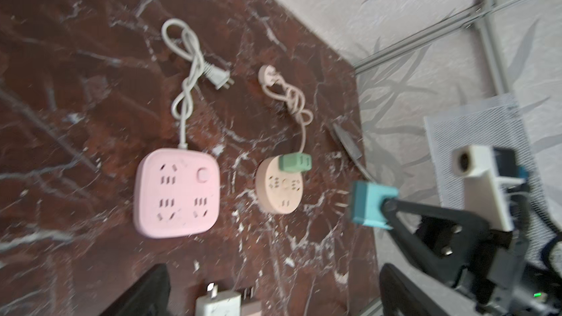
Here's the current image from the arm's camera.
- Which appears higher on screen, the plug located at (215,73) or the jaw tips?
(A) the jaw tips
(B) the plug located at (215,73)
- B
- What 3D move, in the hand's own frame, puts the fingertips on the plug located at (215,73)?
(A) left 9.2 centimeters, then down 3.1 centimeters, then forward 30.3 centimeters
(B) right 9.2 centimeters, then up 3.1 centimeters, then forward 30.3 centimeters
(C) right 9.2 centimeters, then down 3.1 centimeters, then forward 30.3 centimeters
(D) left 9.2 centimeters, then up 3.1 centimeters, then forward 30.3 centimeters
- D
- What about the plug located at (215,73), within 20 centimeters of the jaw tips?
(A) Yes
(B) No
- B
